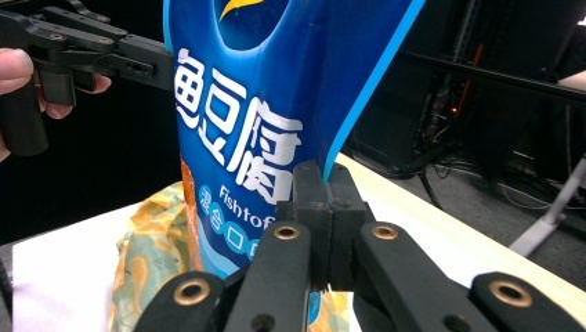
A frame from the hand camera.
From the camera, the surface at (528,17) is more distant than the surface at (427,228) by 3.0 feet.
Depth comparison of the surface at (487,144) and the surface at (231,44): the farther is the surface at (487,144).
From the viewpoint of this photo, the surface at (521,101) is 4.6 feet away.
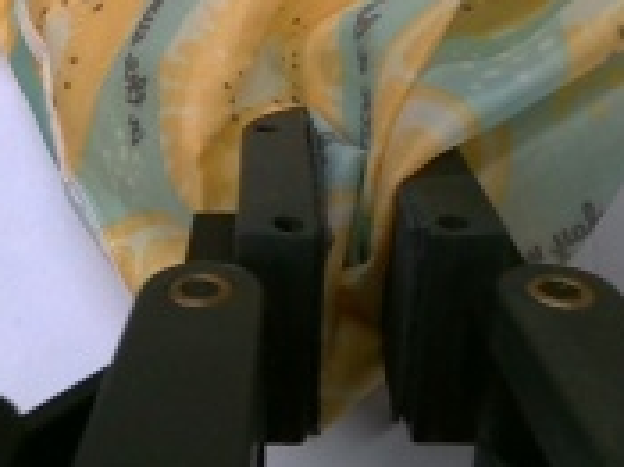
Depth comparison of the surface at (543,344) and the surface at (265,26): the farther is the surface at (265,26).
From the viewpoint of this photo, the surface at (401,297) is 0.3 feet away.
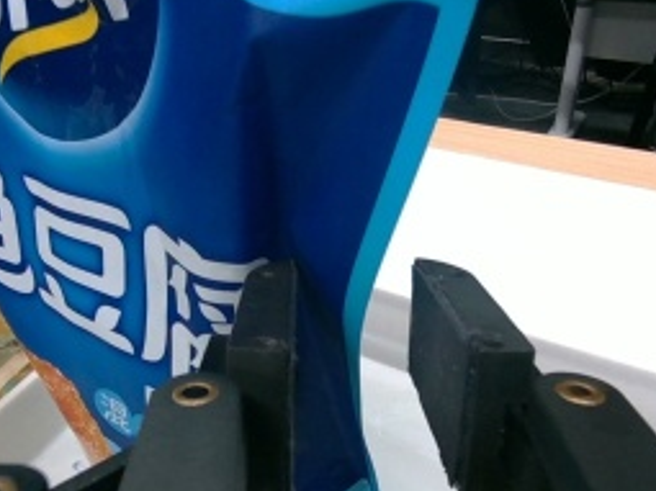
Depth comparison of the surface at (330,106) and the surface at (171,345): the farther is the surface at (171,345).
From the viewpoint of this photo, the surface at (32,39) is 0.4 feet away.
